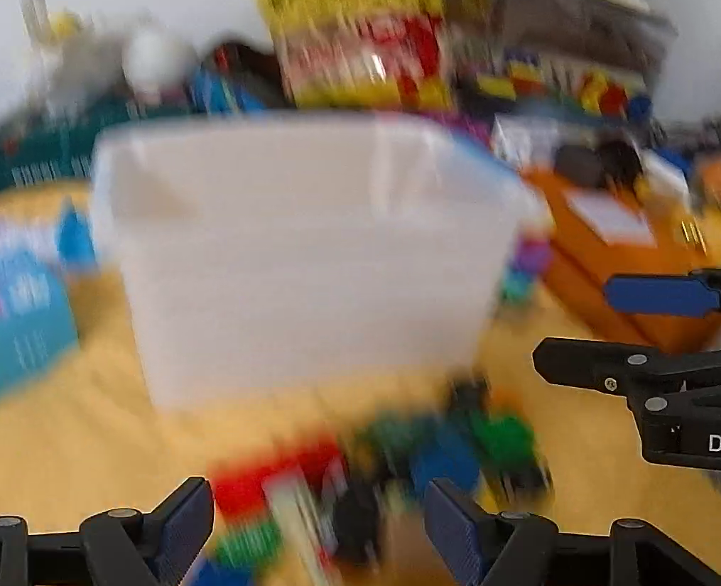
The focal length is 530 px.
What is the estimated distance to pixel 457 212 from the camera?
294 mm

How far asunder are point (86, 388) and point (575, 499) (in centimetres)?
33.4

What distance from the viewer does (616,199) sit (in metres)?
0.513

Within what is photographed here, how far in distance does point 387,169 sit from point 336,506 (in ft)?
0.986

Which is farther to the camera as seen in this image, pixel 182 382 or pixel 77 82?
pixel 77 82

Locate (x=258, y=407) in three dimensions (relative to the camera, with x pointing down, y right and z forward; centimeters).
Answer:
(7.4, -6.6, 33.7)

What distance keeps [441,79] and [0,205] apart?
0.523 m

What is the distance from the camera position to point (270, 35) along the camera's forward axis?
0.663 m

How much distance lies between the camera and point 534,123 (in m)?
0.577

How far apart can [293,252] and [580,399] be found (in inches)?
10.04

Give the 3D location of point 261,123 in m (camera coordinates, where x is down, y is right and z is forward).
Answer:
(-0.135, -0.075, 0.400)

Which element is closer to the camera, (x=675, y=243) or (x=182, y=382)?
(x=182, y=382)

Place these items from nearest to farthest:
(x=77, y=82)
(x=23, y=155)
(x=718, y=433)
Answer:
(x=718, y=433) < (x=23, y=155) < (x=77, y=82)

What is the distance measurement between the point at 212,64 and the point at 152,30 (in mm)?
94

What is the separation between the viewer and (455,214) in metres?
0.292

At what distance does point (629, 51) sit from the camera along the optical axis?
0.619 m

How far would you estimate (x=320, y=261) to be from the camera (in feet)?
0.932

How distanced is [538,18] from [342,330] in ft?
1.705

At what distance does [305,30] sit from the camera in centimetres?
63.5

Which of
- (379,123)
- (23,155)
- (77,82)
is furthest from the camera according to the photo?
(77,82)

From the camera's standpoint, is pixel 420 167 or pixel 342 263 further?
pixel 420 167

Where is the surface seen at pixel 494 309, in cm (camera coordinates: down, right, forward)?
(1.3, 12.0, 46.6)

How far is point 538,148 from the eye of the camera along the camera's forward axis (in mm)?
530
